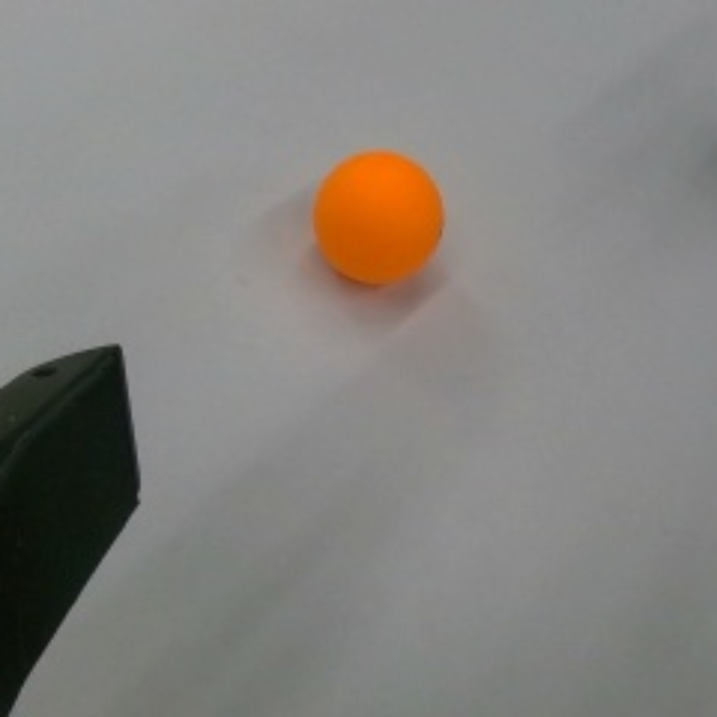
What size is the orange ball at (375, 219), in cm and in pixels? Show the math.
True span ~ 3.9 cm
Edges: (332, 263), (425, 170)
Apparent span = sqrt((425 - 332)**2 + (263 - 170)**2) = 132 px
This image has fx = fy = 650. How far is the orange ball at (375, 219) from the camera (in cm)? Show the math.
Depth = focal length * true span / apparent span = 650 * 3.9 / 132 = 19.2 cm
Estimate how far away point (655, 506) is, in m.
0.19
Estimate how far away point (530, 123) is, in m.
0.27
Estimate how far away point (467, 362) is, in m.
0.20
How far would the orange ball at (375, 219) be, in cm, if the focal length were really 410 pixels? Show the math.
Depth = focal length * true span / apparent span = 410 * 3.9 / 132 = 12.1 cm
